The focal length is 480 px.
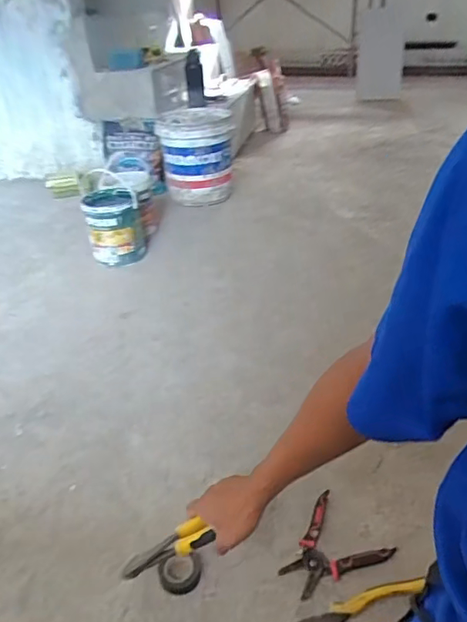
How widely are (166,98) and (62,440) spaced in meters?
1.789

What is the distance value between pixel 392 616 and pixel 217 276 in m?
0.923

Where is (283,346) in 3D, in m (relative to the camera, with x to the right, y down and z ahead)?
(0.122, 0.084, 1.161)

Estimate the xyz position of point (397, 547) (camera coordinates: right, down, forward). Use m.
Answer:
(0.243, 0.352, 0.716)

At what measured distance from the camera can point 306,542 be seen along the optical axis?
0.725 meters

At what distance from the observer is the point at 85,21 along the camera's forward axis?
1583 mm

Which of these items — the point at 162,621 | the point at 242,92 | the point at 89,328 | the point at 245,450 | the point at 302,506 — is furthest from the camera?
the point at 242,92

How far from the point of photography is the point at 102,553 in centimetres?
75.0

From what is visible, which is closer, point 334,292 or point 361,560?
point 361,560

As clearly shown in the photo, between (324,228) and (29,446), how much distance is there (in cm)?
113.7

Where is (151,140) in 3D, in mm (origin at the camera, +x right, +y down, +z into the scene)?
(-318, -661, 1867)

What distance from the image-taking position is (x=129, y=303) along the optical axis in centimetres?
131.9

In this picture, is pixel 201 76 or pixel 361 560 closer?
pixel 361 560

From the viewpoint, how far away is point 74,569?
2.390ft

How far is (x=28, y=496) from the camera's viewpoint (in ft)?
2.749

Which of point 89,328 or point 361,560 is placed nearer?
point 361,560

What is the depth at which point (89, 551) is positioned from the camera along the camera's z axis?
0.752 metres

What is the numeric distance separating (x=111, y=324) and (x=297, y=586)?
78.8 centimetres

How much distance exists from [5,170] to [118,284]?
112.0cm

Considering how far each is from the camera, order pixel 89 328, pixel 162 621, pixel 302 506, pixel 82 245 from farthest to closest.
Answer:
pixel 82 245, pixel 89 328, pixel 302 506, pixel 162 621

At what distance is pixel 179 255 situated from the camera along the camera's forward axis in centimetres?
162.3

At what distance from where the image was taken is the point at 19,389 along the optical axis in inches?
41.83

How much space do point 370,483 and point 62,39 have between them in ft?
5.519
